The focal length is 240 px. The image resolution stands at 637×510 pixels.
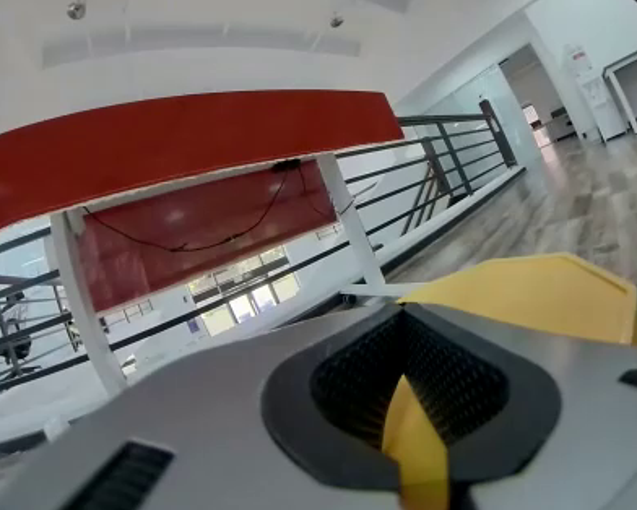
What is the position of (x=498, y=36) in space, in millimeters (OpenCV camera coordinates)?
(2517, -3214, 2018)

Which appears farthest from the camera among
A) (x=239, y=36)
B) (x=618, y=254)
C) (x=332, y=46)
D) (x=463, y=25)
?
(x=332, y=46)

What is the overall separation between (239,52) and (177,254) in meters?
4.049

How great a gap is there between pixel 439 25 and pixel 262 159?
4.224 meters

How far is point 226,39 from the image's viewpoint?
2963 mm

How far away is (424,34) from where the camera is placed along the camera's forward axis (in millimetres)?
2672

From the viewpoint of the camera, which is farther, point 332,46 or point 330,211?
point 332,46

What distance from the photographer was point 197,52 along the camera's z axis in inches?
119.57

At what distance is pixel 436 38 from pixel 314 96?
3913 millimetres

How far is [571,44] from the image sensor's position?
1.097 m

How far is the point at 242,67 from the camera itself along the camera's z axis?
3658 millimetres

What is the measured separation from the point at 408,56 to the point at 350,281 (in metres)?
4.125

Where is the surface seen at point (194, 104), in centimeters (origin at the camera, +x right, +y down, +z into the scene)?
(-29.8, -30.7, 48.5)

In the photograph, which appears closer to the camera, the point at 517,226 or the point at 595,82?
the point at 517,226

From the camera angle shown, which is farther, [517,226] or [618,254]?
[517,226]

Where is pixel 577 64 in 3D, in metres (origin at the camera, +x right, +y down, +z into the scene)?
(2.807, -2.019, 1.151)

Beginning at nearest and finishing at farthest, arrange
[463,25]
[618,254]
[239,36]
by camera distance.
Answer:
[618,254]
[463,25]
[239,36]

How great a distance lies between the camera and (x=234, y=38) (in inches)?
117.56

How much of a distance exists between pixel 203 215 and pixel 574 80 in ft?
12.750

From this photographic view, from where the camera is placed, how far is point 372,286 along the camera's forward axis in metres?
0.998

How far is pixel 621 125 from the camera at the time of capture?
1036mm

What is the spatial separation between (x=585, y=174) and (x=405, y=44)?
3.844m

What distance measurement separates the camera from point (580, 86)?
1228mm
